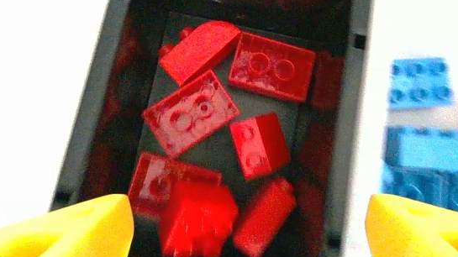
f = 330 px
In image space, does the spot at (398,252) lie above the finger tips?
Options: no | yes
no
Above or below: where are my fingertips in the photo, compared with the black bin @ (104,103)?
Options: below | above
below
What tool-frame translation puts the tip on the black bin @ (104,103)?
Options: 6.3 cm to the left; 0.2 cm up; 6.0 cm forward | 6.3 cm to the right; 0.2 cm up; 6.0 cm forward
6.3 cm to the left; 0.2 cm up; 6.0 cm forward
